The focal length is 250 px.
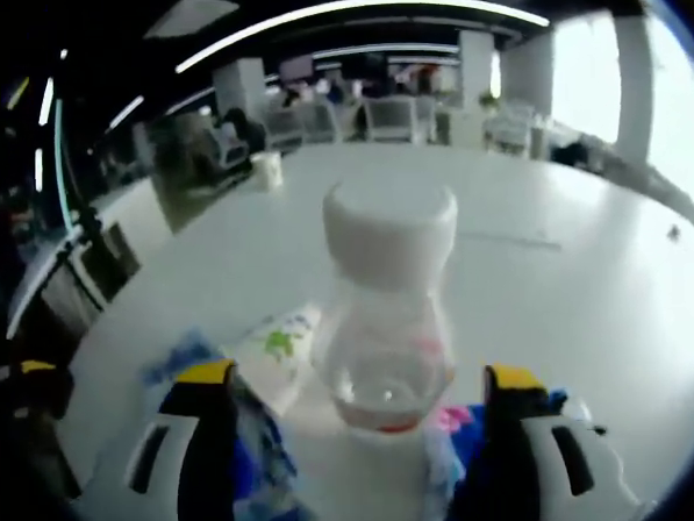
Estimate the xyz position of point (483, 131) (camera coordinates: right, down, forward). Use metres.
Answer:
(1.543, -1.478, 2.245)

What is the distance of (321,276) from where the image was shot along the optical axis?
0.299m

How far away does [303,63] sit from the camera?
235.5 centimetres

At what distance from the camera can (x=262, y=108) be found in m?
4.320

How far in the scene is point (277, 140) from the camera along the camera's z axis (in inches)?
92.77

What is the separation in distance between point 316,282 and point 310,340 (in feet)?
0.402

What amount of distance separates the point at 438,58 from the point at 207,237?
18.781 ft

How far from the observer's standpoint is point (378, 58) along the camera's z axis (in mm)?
2254

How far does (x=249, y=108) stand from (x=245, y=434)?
17.982 ft

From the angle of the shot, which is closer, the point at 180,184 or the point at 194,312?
the point at 194,312

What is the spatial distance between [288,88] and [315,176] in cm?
297.3

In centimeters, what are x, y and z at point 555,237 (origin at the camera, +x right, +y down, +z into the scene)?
(35.0, -3.8, 30.8)

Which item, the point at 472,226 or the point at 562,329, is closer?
the point at 562,329

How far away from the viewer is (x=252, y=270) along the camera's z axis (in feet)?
1.055

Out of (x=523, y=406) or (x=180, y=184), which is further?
(x=180, y=184)

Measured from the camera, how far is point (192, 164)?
394.5 cm

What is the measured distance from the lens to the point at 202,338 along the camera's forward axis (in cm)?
20.9
